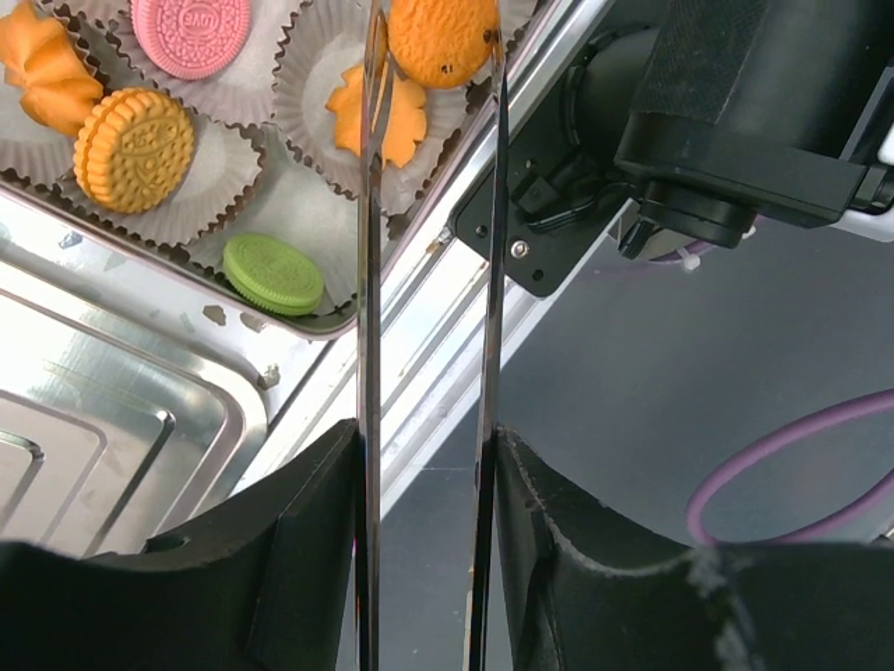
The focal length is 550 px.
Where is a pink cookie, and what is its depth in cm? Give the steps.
Pixel: (190, 38)
Endpoints: (138, 39), (245, 39)
Size in the image = 245 - 138 = 107 px
Real size: about 3.7 cm
Depth = focal length * real size / size in the image = 550 * 3.7 / 107 = 19.0 cm
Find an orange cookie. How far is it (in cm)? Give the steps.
Pixel: (134, 143)
Endpoints: (105, 207), (162, 93)
Size in the image = sqrt((162 - 105)^2 + (207 - 93)^2) = 127 px
Real size: about 4.6 cm
Depth = focal length * real size / size in the image = 550 * 4.6 / 127 = 19.9 cm
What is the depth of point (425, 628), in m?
0.379
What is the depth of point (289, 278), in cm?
23.1
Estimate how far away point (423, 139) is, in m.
0.238
